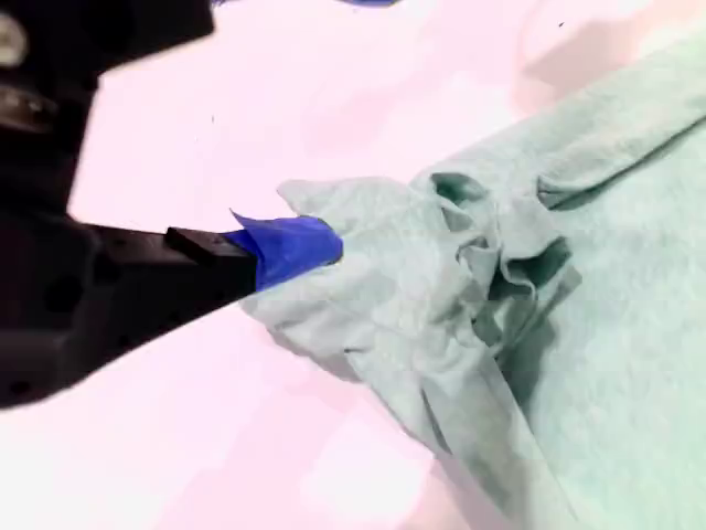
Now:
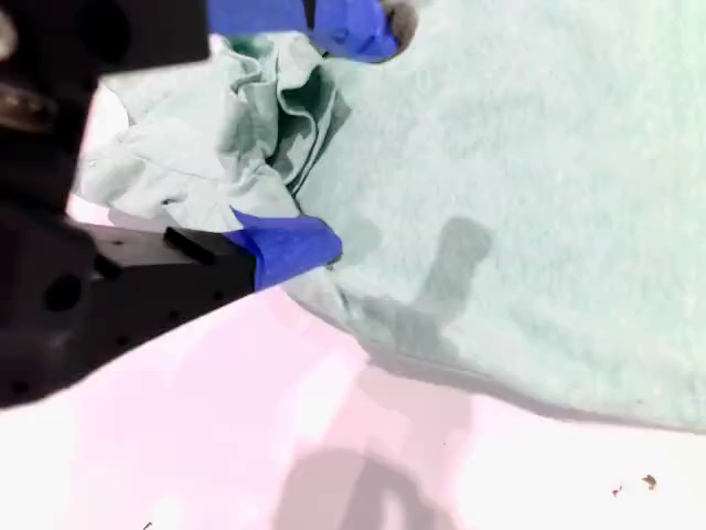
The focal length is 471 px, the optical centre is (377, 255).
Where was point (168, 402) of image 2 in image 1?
out of view
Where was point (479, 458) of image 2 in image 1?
out of view
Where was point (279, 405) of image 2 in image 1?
out of view
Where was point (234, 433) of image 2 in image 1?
out of view
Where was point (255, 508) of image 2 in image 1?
out of view
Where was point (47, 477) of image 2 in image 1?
out of view
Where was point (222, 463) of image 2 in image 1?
out of view
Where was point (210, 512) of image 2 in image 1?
out of view
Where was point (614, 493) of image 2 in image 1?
out of view
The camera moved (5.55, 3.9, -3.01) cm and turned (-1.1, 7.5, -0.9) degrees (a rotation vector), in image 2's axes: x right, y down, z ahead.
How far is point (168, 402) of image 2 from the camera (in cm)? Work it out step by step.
Same point in image 1: out of view, so can't triangulate
Estimated depth ~ 19.5 cm
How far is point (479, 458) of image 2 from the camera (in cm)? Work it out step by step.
Same point in image 1: out of view, so can't triangulate
Estimated depth ~ 12.4 cm
